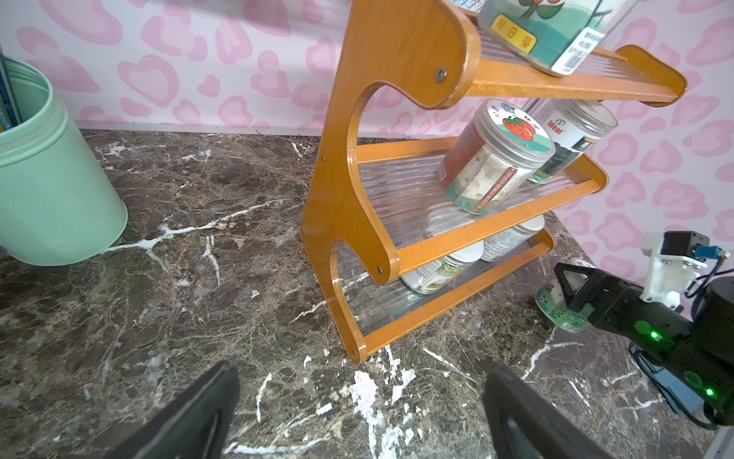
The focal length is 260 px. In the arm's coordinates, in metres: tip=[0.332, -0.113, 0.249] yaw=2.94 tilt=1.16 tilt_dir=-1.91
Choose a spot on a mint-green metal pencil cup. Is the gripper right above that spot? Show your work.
Mint-green metal pencil cup: pixel (62, 207)
Spot straight below the gripper: (294, 422)
Error right in the image: about -0.243 m
Error up in the image: about 0.144 m
Image right, in the arm's axes = (cos(yaw), sin(yaw)) = (cos(2.94), sin(2.94)) = (-0.980, 0.200)
Image up, in the arm's axes = (-sin(yaw), cos(yaw)) = (-0.200, -0.980)
Move = error right * image right + error up * image up = -0.243 * (-0.980, 0.200) + 0.144 * (-0.200, -0.980) = (0.209, -0.190) m
Goal = tip + move = (0.332, -0.113) + (0.209, -0.190) = (0.541, -0.303) m
Distance to move = sqrt(0.209^2 + (-0.190)^2) = 0.282 m
Lined up (within 0.02 m)? 0.282 >= 0.02, so no
